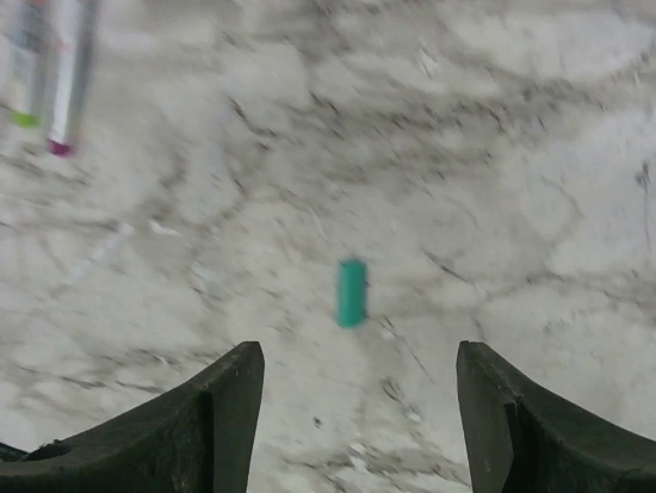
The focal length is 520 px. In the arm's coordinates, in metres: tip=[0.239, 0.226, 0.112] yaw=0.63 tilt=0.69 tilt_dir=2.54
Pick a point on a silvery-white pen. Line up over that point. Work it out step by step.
Silvery-white pen: at (78, 35)
Spot straight below the gripper: (425, 281)
Error right in the image ≈ -0.171 m
Error up in the image ≈ 0.116 m
Image right, in the arm's axes = (cos(yaw), sin(yaw)) = (cos(0.63), sin(0.63)) = (0.808, 0.589)
Image up, in the arm's axes = (-sin(yaw), cos(yaw)) = (-0.589, 0.808)
Move = error right * image right + error up * image up = -0.171 * (0.808, 0.589) + 0.116 * (-0.589, 0.808) = (-0.206, -0.007) m
New position = tip + move = (0.239, 0.226) + (-0.206, -0.007) = (0.033, 0.219) m
Length of the move = sqrt((-0.206)^2 + (-0.007)^2) = 0.206 m
Already lined up (within 0.02 m)? 0.206 >= 0.02, so no
